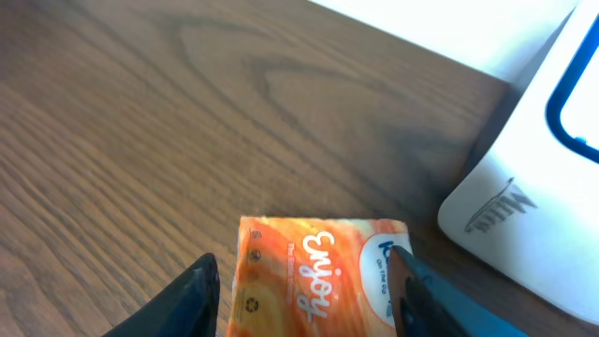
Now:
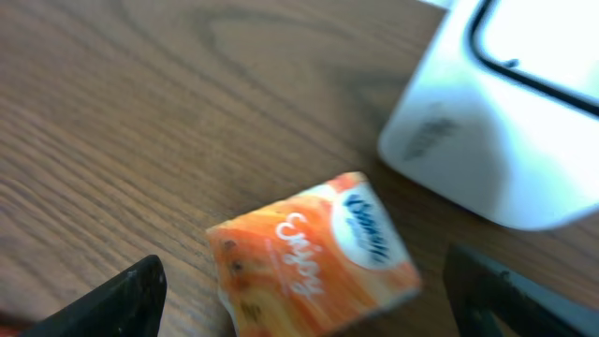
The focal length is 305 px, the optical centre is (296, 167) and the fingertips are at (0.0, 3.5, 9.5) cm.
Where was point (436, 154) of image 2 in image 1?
[505, 231]
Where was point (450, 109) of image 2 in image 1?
[526, 187]
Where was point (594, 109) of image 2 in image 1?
out of view
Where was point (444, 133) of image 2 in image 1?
[518, 210]
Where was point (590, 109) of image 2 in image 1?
out of view
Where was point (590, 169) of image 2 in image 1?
out of view
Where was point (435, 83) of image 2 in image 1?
[509, 158]
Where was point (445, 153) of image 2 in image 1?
[516, 232]
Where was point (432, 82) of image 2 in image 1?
[506, 156]
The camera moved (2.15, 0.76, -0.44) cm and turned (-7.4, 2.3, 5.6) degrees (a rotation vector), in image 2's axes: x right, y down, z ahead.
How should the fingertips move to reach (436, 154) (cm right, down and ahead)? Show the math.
Same point in image 1: (505, 231)
Lens distortion: small
Corrected for the turn = (505, 231) rotated by (7.4, -2.3, -5.6) degrees = (488, 171)
Shift in x = 488 − 436 = 52 px
Pixels from centre = 488 − 296 = 192 px
Depth = (focal length × move right − pixels from centre × move ahead) / shift = (305 × 2.15 − 192 × (-0.44)) / 52 = (655.75 − (-84.48)) / 52 = 740.23 / 52 = 14.2 cm
Right of the camera = (x − centre x) × depth / focal length = (436 − 296) × 14.2 / 305 = 6.5 cm
Down from the camera = (y − centre y) × depth / focal length = (154 − 167) × 14.2 / 305 = -0.6 cm
Offset = (right, down, depth) − fingertips = (6.5, -0.6, 14.2) − (0.0, 3.5, 9.5) = (6.5, -4.1, 4.7) cm
If I closed now, would that point be between the fingertips? no
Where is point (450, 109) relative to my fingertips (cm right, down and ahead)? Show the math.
Same point in image 1: (526, 187)
Lens distortion: small
Corrected for the turn = (526, 187) rotated by (7.4, -2.3, -5.6) degrees = (507, 126)
Shift in x = 507 − 450 = 57 px
Pixels from centre = 507 − 296 = 211 px
Depth = (focal length × move right − pixels from centre × move ahead) / shift = (305 × 2.15 − 211 × (-0.44)) / 57 = (655.75 − (-92.84)) / 57 = 748.59 / 57 = 13.1 cm
Right of the camera = (x − centre x) × depth / focal length = (450 − 296) × 13.1 / 305 = 6.6 cm
Down from the camera = (y − centre y) × depth / focal length = (109 − 167) × 13.1 / 305 = -2.5 cm
Offset = (right, down, depth) − fingertips = (6.6, -2.5, 13.1) − (0.0, 3.5, 9.5) = (6.6, -6.0, 3.6) cm
If I closed now, would that point be between the fingertips? no
